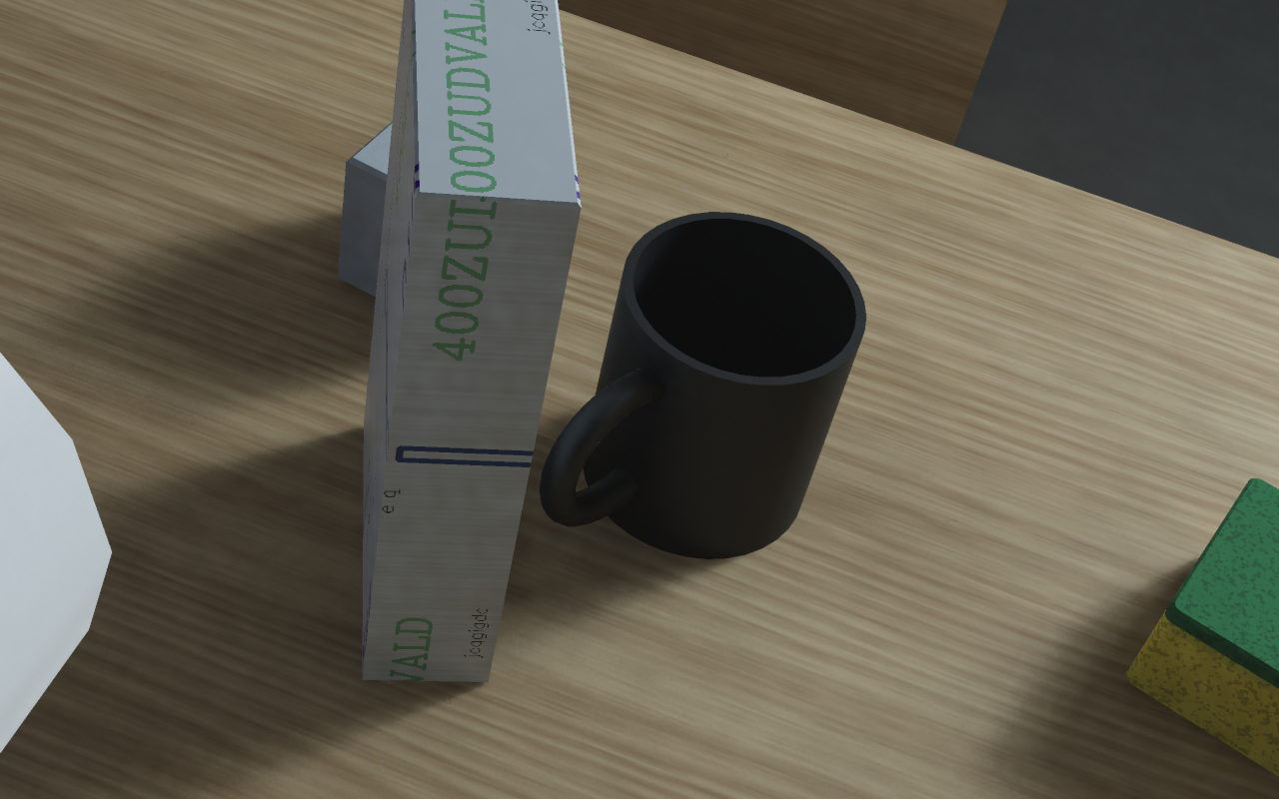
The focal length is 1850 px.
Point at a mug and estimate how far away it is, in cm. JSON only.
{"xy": [695, 419], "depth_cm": 50.8}
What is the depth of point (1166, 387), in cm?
63.8
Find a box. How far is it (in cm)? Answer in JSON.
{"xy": [462, 327], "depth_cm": 40.4}
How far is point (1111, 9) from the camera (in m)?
2.041
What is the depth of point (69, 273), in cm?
58.5
